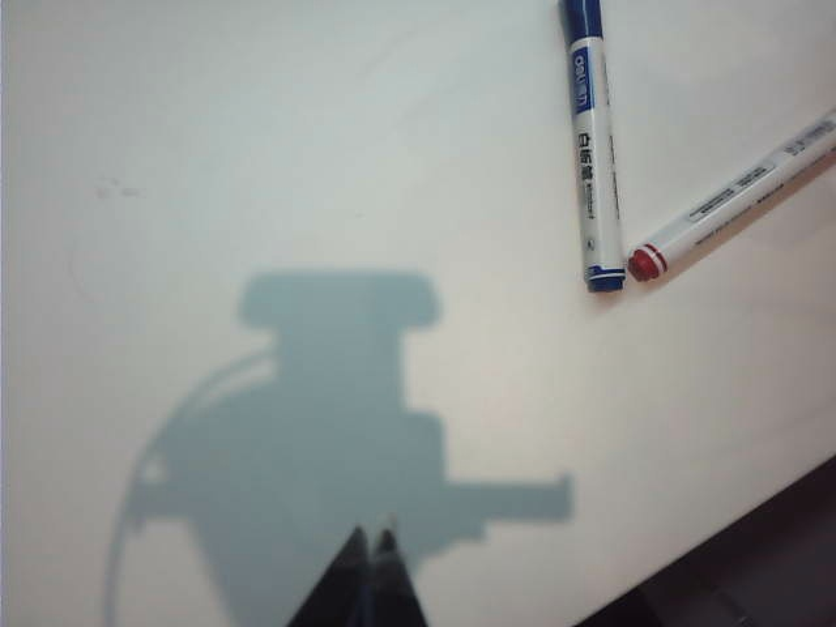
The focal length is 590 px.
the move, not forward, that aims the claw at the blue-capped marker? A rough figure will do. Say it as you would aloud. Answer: seventy-nine millimetres to the right; thirty-three millimetres up
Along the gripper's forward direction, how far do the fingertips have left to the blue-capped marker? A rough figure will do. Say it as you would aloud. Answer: two hundred thirteen millimetres
